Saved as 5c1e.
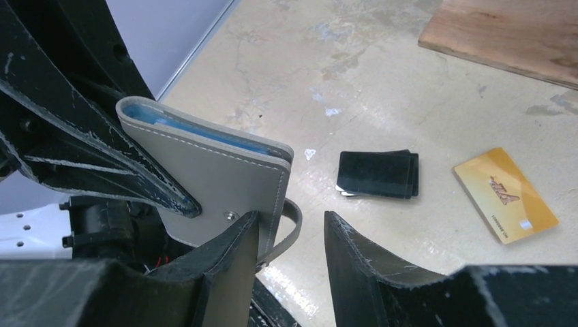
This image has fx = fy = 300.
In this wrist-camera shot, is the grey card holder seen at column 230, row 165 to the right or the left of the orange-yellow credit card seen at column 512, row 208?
left
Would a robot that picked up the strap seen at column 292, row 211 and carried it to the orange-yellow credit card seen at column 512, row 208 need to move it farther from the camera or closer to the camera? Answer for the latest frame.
farther
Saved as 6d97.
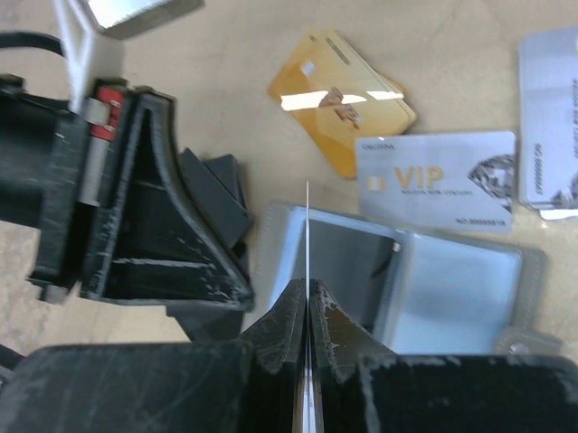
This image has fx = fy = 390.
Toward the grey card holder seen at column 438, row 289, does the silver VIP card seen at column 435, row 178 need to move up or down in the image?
down
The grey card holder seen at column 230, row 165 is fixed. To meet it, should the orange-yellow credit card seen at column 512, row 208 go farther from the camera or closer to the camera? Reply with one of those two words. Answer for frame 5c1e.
closer
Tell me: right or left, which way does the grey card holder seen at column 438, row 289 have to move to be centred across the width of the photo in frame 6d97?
left
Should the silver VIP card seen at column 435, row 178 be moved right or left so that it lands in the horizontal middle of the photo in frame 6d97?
left
